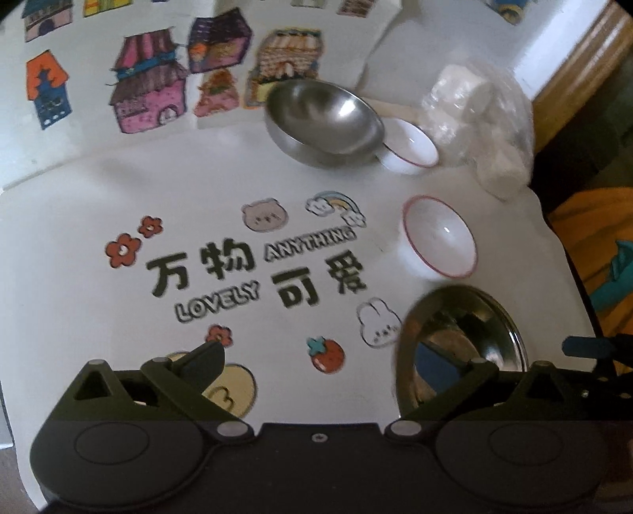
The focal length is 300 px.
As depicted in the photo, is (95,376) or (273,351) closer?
(95,376)

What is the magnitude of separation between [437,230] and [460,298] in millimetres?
83

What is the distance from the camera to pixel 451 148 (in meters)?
0.345

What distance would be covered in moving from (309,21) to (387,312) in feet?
0.964

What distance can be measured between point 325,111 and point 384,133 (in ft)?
0.225

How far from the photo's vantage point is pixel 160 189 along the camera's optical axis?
0.761 ft

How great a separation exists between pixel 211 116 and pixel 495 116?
351 mm

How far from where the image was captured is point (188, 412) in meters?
0.065

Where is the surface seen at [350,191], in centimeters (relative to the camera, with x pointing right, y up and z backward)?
(3.5, 8.1, -29.8)

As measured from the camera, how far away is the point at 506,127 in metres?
0.296

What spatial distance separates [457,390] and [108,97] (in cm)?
32.4

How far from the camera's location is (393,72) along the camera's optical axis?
12.55 inches

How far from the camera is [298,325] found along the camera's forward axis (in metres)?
0.221

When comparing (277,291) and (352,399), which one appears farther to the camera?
(277,291)

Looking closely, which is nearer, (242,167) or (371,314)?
(371,314)

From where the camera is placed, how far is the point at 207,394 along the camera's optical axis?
17.8cm

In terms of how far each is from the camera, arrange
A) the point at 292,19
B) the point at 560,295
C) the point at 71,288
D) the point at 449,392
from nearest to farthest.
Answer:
the point at 449,392, the point at 71,288, the point at 292,19, the point at 560,295

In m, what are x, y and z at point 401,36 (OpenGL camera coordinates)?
(0.103, 0.285, -0.263)

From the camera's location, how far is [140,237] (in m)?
0.209

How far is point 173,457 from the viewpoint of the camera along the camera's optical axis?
4.5 cm

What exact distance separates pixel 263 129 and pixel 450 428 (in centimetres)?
32.6

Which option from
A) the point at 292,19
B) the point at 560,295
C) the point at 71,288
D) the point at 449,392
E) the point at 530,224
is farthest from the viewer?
the point at 530,224

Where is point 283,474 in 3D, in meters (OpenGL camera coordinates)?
(-0.006, -0.039, -0.045)
